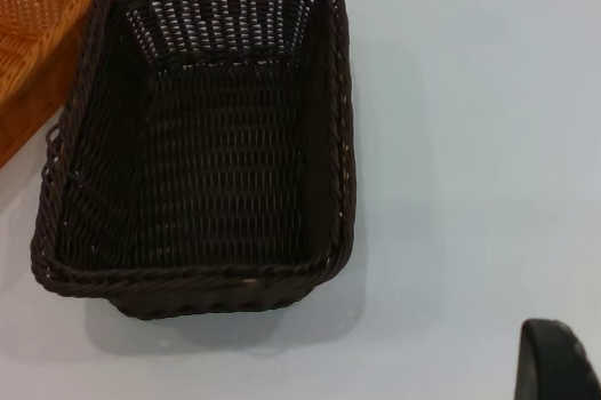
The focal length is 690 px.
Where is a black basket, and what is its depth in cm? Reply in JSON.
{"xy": [200, 138], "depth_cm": 57.6}
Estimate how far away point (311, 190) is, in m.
0.53
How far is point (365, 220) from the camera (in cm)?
53.8
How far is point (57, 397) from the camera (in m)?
0.47
